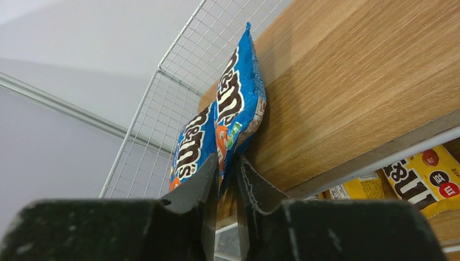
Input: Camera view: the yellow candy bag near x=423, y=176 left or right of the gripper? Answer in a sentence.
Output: With the gripper as reference, the yellow candy bag near x=423, y=176 sits to the right.
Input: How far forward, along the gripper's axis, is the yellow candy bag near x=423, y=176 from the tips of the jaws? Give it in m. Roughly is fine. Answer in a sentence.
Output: To be level with the yellow candy bag near x=423, y=176, the gripper must still advance 0.01 m.
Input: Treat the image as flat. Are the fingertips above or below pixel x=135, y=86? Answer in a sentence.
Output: The fingertips appear below pixel x=135, y=86 in the image.
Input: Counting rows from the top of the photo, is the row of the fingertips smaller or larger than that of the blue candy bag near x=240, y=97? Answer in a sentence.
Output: The row number is larger for the fingertips.
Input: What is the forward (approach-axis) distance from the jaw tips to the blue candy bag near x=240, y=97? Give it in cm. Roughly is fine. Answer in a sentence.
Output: To be level with the blue candy bag near x=240, y=97, the gripper must still advance 2 cm.
